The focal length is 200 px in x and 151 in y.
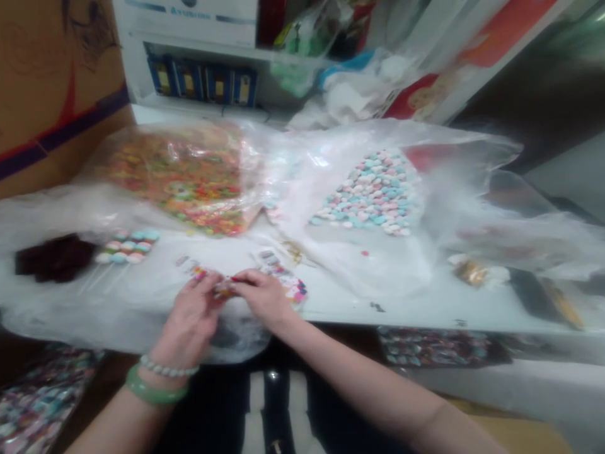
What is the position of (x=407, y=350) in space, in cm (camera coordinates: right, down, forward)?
(29.9, 48.3, 67.4)

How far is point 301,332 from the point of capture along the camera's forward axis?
268 mm

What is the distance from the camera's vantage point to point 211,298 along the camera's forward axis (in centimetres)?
30.8

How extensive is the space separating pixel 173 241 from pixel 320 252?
0.367 metres

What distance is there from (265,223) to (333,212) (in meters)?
0.230

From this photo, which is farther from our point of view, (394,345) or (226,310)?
(394,345)

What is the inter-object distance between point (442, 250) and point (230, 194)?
0.634 meters

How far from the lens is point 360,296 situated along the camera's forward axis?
491mm

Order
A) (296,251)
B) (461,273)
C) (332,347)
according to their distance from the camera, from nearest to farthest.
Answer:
(332,347) < (296,251) < (461,273)

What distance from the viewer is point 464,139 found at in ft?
1.523

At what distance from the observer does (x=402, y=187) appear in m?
0.722

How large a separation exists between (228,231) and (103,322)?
1.038 feet

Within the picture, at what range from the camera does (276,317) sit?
0.872 feet

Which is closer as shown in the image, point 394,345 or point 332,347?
point 332,347

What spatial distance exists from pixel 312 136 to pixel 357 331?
1026 mm

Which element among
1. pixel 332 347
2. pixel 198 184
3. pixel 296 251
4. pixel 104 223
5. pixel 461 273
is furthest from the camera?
pixel 461 273

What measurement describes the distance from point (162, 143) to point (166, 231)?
0.369 m

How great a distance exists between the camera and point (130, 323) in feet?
0.794

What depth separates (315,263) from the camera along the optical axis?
0.509 m

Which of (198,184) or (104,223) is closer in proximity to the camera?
(104,223)

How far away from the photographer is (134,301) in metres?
0.273

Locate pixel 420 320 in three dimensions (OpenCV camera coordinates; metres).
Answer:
(0.250, 0.272, 0.508)

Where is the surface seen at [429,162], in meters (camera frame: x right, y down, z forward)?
(0.382, -0.266, 0.741)
